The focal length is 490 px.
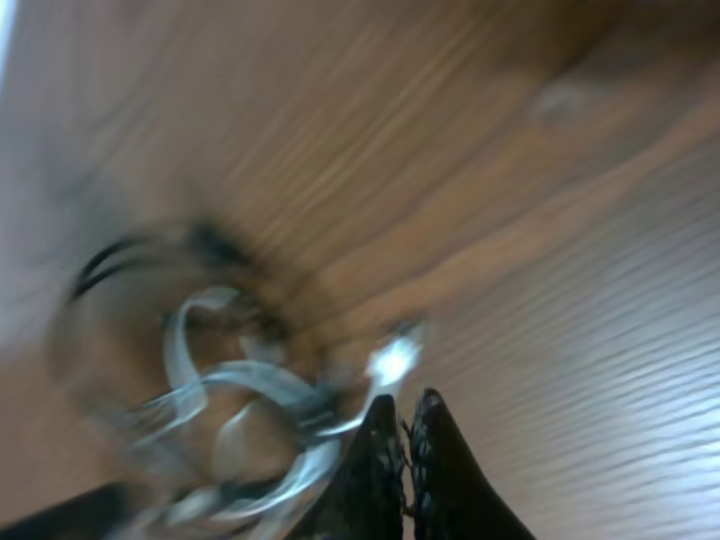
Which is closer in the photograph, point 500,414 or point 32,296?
point 500,414

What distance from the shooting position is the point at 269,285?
0.928ft

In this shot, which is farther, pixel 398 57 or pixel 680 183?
pixel 398 57

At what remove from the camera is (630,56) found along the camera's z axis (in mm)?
149

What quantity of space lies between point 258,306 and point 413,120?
0.149 m

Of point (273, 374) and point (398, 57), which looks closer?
point (398, 57)

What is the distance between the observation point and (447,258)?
0.209m

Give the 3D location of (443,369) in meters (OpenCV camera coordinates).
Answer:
(0.039, 0.047, 0.225)

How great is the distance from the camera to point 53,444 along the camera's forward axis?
0.578 meters

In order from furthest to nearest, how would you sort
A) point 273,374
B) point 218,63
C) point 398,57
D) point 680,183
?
1. point 273,374
2. point 218,63
3. point 398,57
4. point 680,183

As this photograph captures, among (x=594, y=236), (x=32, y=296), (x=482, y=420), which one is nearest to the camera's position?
(x=594, y=236)

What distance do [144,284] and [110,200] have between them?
0.065 metres

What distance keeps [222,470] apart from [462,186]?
11.04 inches

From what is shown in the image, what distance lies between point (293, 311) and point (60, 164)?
0.818 ft

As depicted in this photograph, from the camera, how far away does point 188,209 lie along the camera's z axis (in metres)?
0.310

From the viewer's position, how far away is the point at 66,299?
0.452 m

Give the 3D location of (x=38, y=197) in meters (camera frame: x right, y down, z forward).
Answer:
(-0.272, -0.062, 0.431)

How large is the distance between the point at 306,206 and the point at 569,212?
0.129 metres

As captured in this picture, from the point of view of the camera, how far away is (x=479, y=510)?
59mm

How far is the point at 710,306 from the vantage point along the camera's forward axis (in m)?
0.153

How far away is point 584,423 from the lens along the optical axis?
19.0 centimetres

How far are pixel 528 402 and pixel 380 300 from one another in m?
0.082

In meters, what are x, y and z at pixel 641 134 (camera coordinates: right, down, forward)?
(0.093, -0.045, 0.153)
